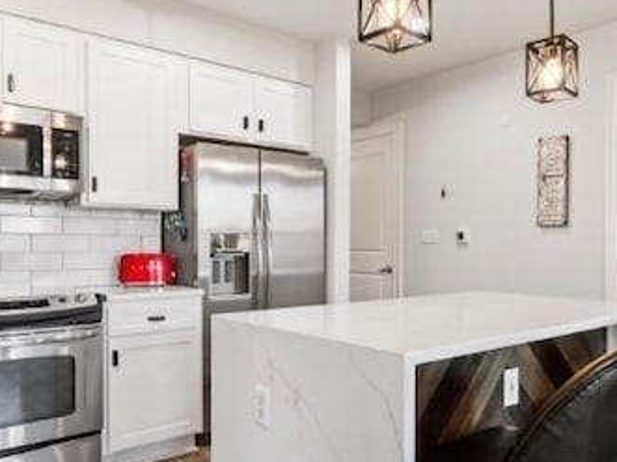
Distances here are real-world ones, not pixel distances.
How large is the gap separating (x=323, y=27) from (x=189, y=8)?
2.75 ft

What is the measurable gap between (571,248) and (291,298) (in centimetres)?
187

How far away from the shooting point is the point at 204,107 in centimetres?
382

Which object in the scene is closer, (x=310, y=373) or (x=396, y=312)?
(x=310, y=373)

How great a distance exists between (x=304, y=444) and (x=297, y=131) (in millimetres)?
2895

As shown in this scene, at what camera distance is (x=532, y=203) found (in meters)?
4.16

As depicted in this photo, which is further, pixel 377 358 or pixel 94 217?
pixel 94 217

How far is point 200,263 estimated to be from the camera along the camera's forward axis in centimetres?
356

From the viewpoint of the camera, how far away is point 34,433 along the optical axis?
2871 mm

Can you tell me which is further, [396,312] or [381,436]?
[396,312]

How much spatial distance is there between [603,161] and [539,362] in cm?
207

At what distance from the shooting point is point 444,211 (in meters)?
4.80

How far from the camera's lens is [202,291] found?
3482 mm

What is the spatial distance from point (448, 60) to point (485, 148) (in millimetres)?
726

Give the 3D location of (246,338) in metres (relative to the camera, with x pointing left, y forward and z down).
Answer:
(0.18, 1.89, 0.33)

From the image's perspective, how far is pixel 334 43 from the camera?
4.21 meters

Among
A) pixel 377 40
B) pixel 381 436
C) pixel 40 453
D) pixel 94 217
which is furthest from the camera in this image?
pixel 94 217

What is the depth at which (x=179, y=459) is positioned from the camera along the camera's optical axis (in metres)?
3.37

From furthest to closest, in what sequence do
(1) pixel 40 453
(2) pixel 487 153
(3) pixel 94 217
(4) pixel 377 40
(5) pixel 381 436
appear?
(2) pixel 487 153 → (3) pixel 94 217 → (1) pixel 40 453 → (4) pixel 377 40 → (5) pixel 381 436

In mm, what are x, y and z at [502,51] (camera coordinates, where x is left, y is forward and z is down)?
(-1395, 4347, -1282)

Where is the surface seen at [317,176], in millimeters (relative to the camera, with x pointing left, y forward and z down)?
(-75, 4094, -359)

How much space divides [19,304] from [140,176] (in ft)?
3.28

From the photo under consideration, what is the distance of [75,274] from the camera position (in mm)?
3596
